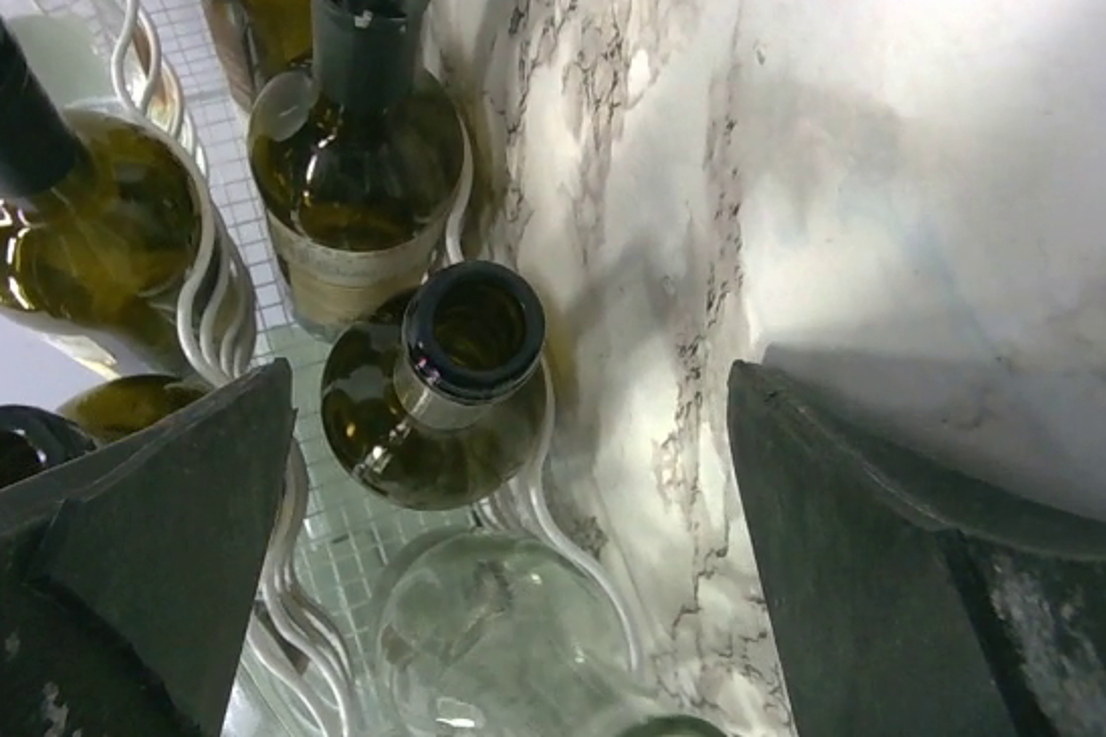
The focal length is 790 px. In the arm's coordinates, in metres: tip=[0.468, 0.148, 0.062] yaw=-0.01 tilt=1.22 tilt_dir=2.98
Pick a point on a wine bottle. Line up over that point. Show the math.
Wine bottle: at (432, 386)
Spot straight below the gripper: (717, 324)
Error right in the image: about -0.012 m
Error up in the image: about -0.007 m
Image right, in the arm's axes = (cos(yaw), sin(yaw)) = (cos(-0.01), sin(-0.01)) = (1.000, -0.010)
Image up, in the arm's axes = (-sin(yaw), cos(yaw)) = (0.010, 1.000)
Move = error right * image right + error up * image up = -0.012 * (1.000, -0.010) + (-0.007) * (0.010, 1.000) = (-0.012, -0.007) m
Target = tip + move = (0.468, 0.148) + (-0.012, -0.007) = (0.456, 0.141) m
Length of the move = sqrt((-0.012)^2 + (-0.007)^2) = 0.014 m
Lined up already (within 0.02 m)? 0.014 < 0.02, so yes
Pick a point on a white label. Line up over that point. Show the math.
White label: at (338, 285)
Spot straight below the gripper: (717, 324)
Error right in the image: about -0.149 m
Error up in the image: about -0.091 m (as if seen from straight overhead; perspective puts the point's pixel above the landing spot)
Image right, in the arm's axes = (cos(yaw), sin(yaw)) = (cos(-0.01), sin(-0.01)) = (1.000, -0.010)
Image up, in the arm's axes = (-sin(yaw), cos(yaw)) = (0.010, 1.000)
Move = error right * image right + error up * image up = -0.149 * (1.000, -0.010) + (-0.091) * (0.010, 1.000) = (-0.150, -0.090) m
Target = tip + move = (0.468, 0.148) + (-0.150, -0.090) = (0.318, 0.058) m
Length of the move = sqrt((-0.150)^2 + (-0.090)^2) = 0.175 m
Lined up already (within 0.02 m)? 0.175 >= 0.02, so no
